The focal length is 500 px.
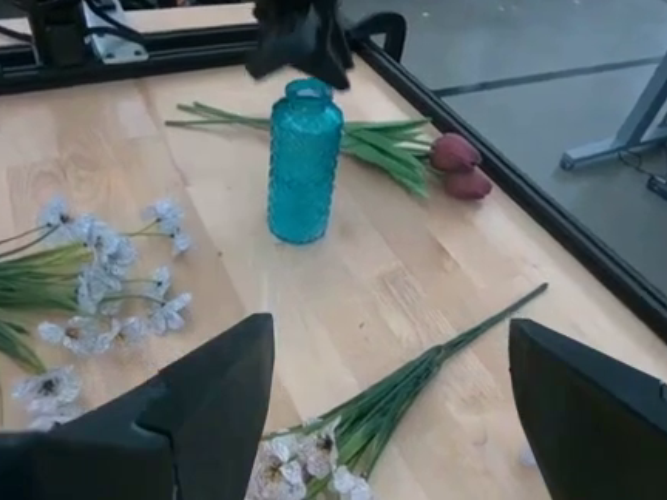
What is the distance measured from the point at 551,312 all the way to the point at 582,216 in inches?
65.37

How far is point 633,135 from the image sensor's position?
6.994 feet

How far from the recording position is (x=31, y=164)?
1.526 ft

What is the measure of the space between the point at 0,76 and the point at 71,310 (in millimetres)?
327

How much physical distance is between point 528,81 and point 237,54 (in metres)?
2.391

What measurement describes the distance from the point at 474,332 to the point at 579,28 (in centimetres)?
355.2

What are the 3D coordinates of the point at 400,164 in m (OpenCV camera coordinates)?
(0.068, -0.086, 0.499)

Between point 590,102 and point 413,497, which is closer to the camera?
point 413,497

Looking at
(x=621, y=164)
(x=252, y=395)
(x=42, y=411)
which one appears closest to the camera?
(x=252, y=395)

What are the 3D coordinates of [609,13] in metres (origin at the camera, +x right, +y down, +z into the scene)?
(1.982, -1.704, 3.479)

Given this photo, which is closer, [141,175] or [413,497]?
[413,497]

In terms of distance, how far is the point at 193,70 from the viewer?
2.019 ft

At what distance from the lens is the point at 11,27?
2.032ft

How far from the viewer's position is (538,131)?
7.426 feet

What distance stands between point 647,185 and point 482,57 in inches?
45.70

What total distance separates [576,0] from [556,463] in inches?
170.87

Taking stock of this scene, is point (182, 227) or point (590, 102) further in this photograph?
point (590, 102)

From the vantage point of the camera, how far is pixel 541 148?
2.172m

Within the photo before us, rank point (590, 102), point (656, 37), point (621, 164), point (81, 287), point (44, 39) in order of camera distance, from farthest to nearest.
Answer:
point (656, 37)
point (590, 102)
point (621, 164)
point (44, 39)
point (81, 287)

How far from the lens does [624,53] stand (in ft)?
9.965

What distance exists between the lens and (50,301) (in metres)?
0.352

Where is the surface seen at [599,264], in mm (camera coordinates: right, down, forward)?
(243, 13, 445)

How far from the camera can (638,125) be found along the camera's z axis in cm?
210.1
